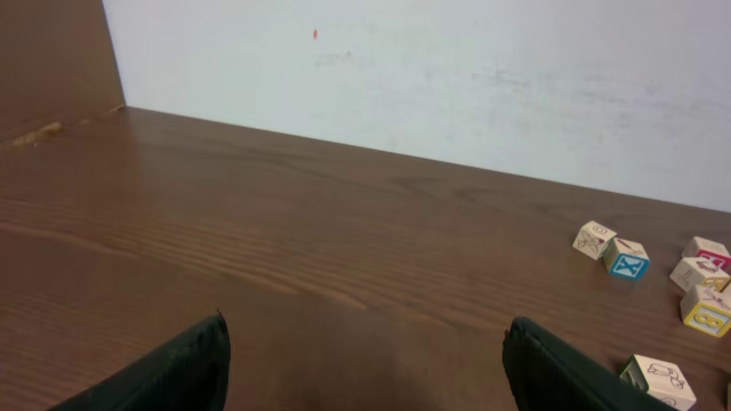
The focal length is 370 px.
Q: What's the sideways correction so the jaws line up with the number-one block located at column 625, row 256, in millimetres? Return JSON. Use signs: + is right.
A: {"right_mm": 273}
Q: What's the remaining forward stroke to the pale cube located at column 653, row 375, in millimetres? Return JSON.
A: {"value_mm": 112}
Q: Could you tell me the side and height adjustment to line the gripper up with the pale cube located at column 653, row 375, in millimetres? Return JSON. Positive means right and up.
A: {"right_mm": 205, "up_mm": -151}
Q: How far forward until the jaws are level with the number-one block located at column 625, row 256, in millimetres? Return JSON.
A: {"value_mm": 257}
